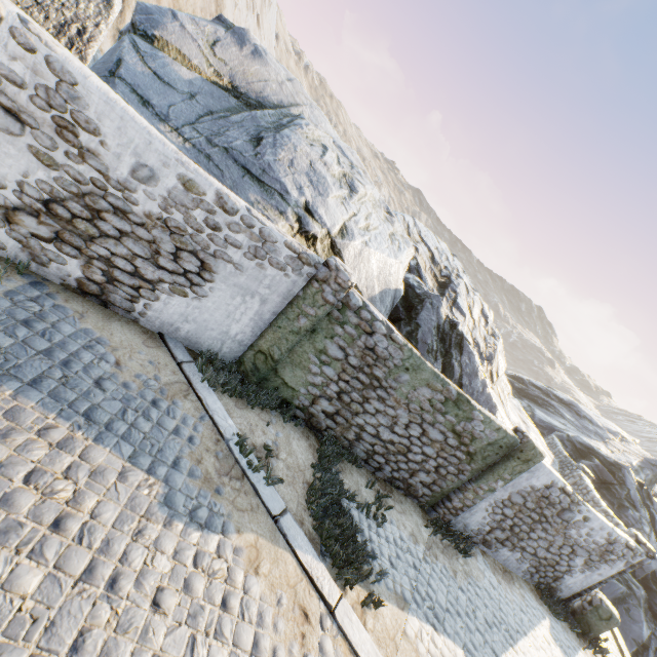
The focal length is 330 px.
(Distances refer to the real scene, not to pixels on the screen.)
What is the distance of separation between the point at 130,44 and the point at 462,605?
1345cm

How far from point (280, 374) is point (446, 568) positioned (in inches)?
227

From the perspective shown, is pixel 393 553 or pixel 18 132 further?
pixel 393 553

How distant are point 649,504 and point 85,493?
2515cm

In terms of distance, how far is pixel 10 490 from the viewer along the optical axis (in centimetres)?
318

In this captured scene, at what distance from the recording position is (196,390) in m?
5.82

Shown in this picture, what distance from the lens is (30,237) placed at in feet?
16.3

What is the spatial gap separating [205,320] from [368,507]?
198 inches

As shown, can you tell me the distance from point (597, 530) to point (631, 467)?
689 inches

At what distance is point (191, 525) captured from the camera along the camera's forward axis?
415 centimetres

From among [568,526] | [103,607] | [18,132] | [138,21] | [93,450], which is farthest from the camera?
[568,526]

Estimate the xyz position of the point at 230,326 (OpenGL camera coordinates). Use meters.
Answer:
(-1.94, 0.03, -6.51)

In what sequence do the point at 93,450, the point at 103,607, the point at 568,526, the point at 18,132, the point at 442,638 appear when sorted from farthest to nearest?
the point at 568,526 → the point at 442,638 → the point at 18,132 → the point at 93,450 → the point at 103,607

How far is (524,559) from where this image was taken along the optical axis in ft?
31.1

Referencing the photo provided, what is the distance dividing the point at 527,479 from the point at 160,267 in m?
9.61

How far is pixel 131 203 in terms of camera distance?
5016 millimetres

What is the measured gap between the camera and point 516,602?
8.57 meters

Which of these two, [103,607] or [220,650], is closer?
[103,607]

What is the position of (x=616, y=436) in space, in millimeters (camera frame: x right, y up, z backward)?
(21517, -8093, -24547)

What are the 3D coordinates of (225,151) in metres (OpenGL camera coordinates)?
(-2.09, 3.59, -6.66)

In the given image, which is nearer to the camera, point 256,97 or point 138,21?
point 138,21

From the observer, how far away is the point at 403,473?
26.8 ft

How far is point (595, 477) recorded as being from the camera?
59.3ft
